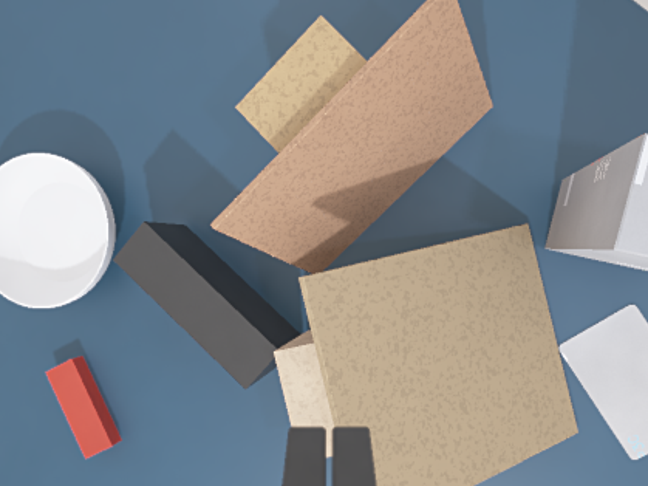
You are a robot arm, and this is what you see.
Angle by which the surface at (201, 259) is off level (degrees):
90
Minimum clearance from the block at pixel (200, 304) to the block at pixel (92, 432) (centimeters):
9.8
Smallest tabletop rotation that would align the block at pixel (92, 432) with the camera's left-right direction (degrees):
63
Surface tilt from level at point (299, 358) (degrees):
0
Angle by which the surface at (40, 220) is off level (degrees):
0
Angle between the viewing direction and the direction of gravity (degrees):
12
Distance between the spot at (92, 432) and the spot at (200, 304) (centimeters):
15.5
